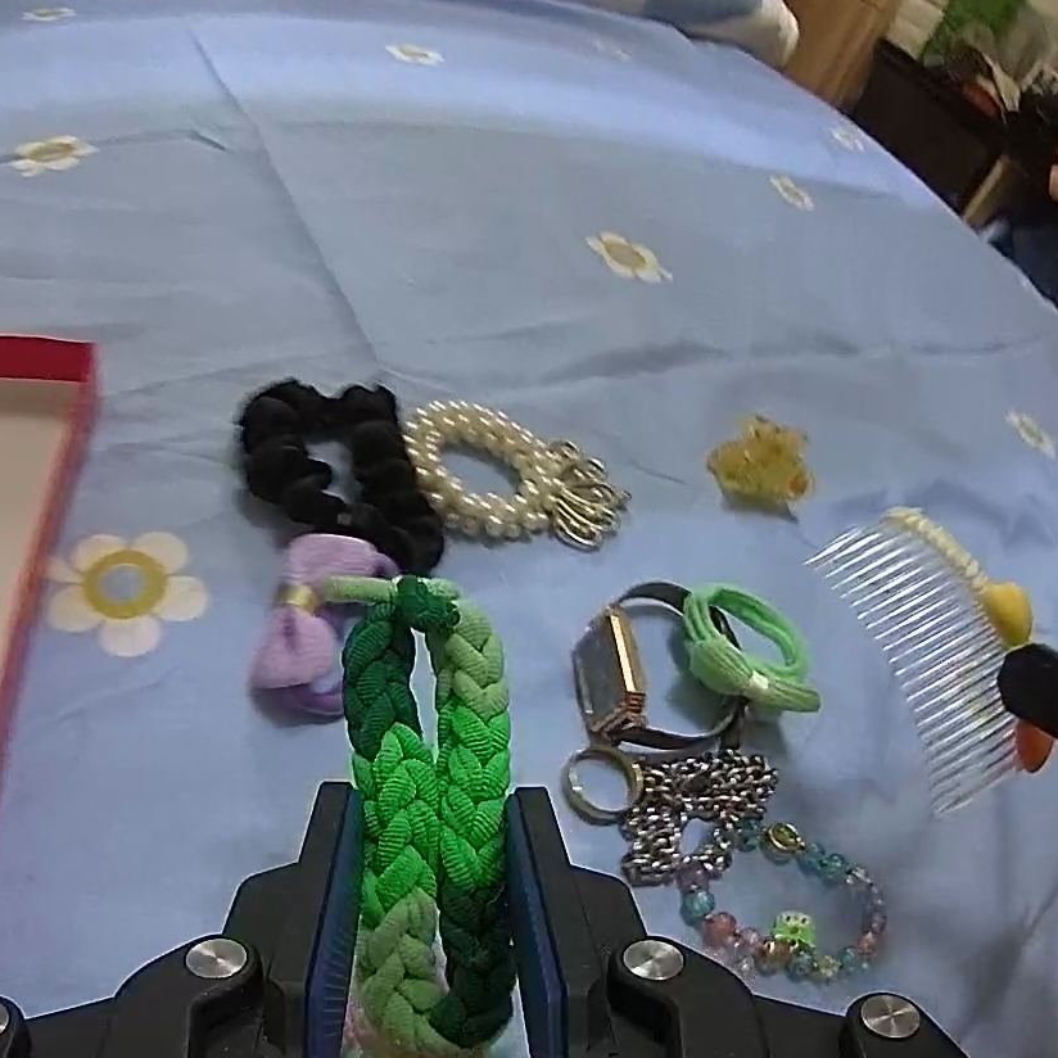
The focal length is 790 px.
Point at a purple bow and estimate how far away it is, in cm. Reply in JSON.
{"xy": [299, 647], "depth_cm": 20.6}
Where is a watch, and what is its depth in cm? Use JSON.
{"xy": [606, 659], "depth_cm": 23.3}
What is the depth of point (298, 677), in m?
0.203
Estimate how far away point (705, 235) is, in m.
0.465
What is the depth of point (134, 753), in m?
0.195
